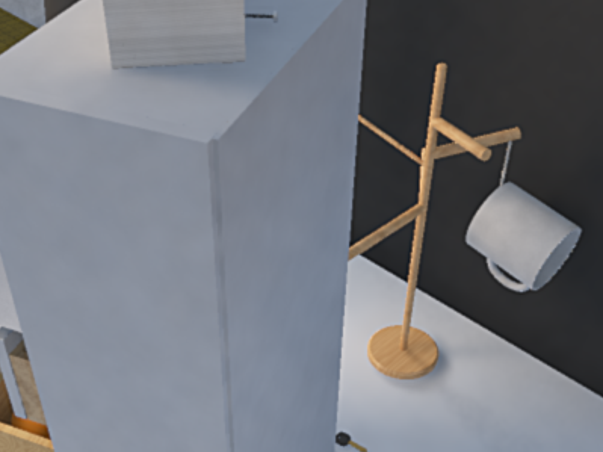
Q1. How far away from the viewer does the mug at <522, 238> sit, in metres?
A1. I'd say 1.015 m.

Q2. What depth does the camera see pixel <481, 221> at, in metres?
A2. About 1.042 m.

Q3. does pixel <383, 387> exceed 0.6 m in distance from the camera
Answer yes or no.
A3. Yes

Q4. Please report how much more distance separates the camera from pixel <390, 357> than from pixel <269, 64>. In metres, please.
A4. Close to 0.608 m.

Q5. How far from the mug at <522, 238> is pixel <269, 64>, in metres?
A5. It's about 0.539 m.

